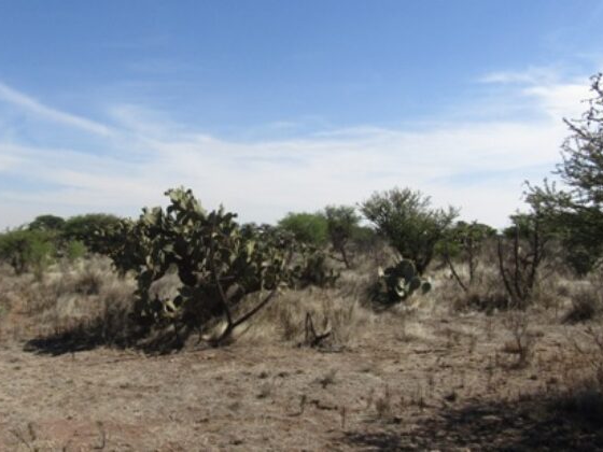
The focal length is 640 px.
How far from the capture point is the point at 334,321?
9964 mm

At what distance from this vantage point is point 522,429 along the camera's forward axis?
5576 mm

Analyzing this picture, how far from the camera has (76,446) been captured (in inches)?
206

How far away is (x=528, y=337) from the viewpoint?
29.5 feet

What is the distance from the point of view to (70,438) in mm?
5411

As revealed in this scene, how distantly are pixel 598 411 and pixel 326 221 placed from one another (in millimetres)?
25593

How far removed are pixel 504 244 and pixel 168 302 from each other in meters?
17.7

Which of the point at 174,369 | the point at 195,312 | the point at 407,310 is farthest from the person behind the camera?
the point at 407,310

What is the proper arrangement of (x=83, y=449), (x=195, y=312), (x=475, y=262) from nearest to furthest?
(x=83, y=449)
(x=195, y=312)
(x=475, y=262)

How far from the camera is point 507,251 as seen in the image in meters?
22.3

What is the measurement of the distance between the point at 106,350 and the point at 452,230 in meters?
12.3

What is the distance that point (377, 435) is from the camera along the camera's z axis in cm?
553

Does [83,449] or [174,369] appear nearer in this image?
[83,449]

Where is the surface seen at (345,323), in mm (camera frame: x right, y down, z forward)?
(670, 1503, 9961)

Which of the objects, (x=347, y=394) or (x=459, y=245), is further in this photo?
(x=459, y=245)

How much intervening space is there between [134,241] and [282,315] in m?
2.71

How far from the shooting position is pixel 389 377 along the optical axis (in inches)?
295

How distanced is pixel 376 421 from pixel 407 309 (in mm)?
6611

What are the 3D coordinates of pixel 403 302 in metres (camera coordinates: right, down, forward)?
(2.03, 1.54, 12.98)

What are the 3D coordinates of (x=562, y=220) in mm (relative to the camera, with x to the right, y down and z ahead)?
(2616, -59, 6542)

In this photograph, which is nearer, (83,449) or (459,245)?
(83,449)

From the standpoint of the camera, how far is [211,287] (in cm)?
1000

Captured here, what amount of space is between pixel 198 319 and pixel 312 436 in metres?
4.84
